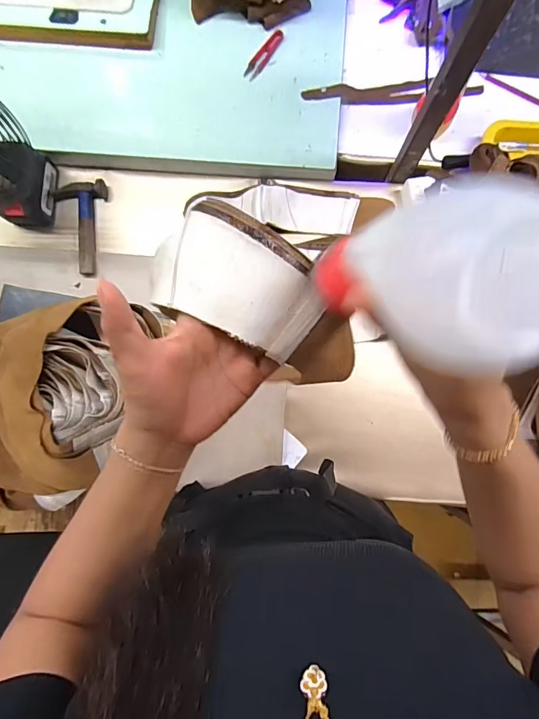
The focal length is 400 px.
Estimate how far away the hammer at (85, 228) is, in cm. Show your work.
Edges: (62, 186), (94, 277)
True span across the line of sight ≈ 16.2 cm
Apparent span = √((94 − 62)² + (277 − 186)²) = 96 px
Distance = focal length × true span ÷ apparent span = 400 × 16.2 ÷ 96 = 67.5 cm
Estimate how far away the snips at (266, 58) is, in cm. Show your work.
Edges: (281, 30), (244, 77)
True span across the line of sight ≈ 10.3 cm
Apparent span = √((281 − 244)² + (77 − 30)²) = 60 px
Distance = focal length × true span ÷ apparent span = 400 × 10.3 ÷ 60 = 68.7 cm
